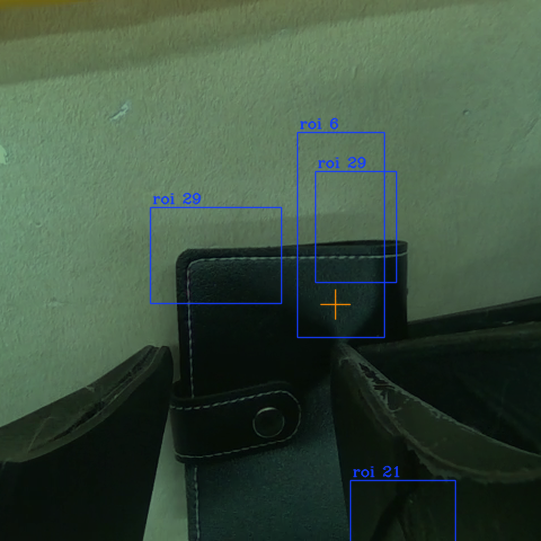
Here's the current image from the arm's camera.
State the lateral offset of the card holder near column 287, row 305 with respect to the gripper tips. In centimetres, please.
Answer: right 1.1 cm
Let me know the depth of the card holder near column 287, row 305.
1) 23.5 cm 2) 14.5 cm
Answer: 2
